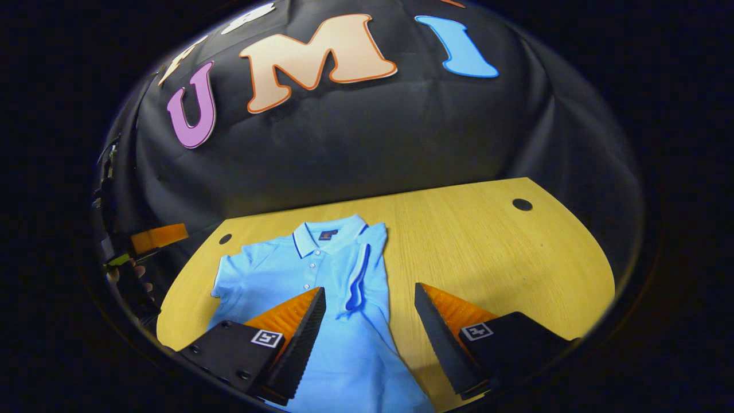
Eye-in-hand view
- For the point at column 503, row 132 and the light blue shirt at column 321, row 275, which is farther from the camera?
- the point at column 503, row 132
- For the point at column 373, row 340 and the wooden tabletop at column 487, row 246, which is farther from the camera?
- the wooden tabletop at column 487, row 246
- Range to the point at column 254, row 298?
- 25.3 cm
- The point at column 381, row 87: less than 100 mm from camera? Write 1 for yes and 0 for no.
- 0
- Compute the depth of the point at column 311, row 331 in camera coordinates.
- 8.9 cm
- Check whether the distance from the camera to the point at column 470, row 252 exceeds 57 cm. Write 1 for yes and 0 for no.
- 0
